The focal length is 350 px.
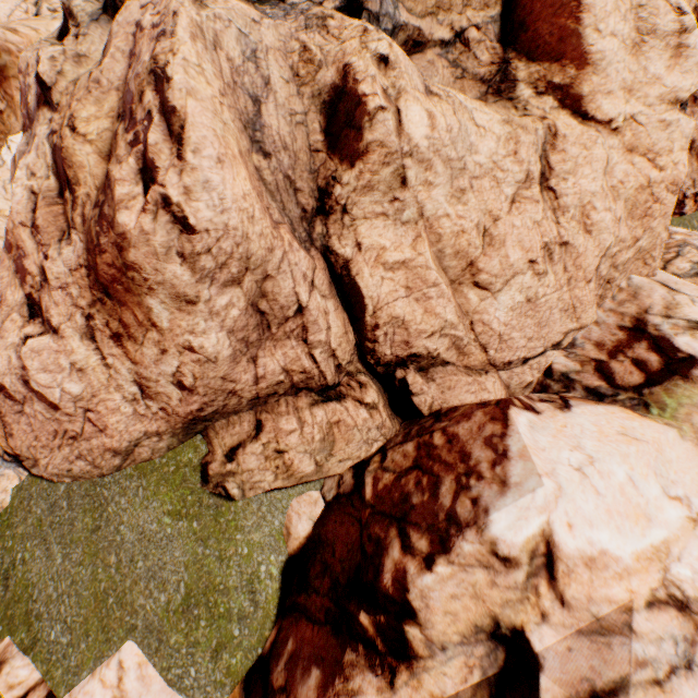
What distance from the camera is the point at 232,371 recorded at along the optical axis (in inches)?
204

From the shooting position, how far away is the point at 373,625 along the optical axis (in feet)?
12.5

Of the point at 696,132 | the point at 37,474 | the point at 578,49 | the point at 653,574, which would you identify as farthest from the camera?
the point at 696,132

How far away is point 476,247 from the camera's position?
5555 mm

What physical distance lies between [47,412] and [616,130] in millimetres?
10125

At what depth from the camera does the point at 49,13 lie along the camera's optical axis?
41938 mm

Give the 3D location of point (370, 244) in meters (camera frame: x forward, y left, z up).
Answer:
(5.41, -0.33, 1.62)

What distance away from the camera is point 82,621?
5188 mm

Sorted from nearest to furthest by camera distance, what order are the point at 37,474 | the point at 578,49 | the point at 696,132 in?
1. the point at 578,49
2. the point at 37,474
3. the point at 696,132

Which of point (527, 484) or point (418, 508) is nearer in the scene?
point (527, 484)

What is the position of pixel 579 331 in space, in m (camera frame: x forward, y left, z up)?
(6.21, -4.10, 0.32)

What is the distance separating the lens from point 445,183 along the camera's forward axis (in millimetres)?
5281

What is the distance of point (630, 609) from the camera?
11.4 feet

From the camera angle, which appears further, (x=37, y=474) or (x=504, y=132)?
(x=37, y=474)

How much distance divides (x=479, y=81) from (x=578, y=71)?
4.71 feet

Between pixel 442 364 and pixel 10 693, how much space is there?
315 inches

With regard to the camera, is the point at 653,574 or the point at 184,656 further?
the point at 184,656

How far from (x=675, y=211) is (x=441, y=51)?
6200 millimetres

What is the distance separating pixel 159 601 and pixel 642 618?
598 cm

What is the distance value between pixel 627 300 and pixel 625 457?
331 cm

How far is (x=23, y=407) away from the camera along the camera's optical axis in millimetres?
5754

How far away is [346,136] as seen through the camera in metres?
5.03

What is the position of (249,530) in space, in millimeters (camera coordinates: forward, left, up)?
(5422, 1550, -2821)
